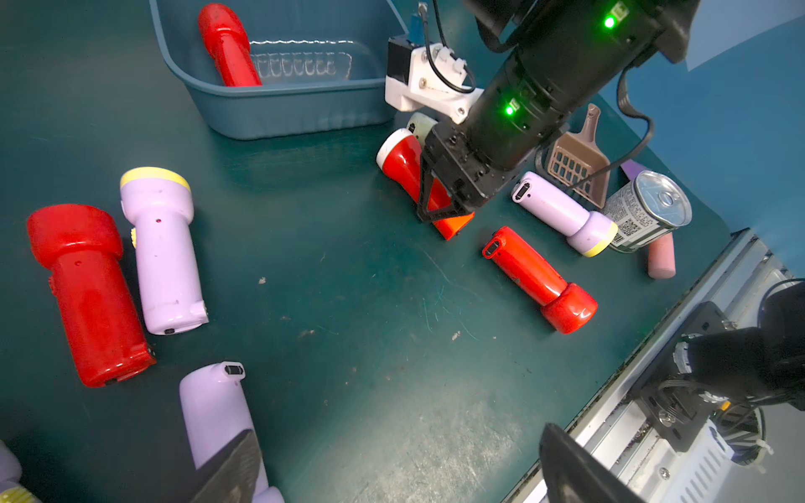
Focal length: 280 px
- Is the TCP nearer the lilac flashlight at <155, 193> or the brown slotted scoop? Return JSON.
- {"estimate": "lilac flashlight"}
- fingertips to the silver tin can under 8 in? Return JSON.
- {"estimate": false}
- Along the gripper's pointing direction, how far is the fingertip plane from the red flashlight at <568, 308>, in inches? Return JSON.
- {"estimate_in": 6.3}
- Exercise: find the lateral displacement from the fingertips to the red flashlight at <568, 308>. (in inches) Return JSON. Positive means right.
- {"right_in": 6.4}
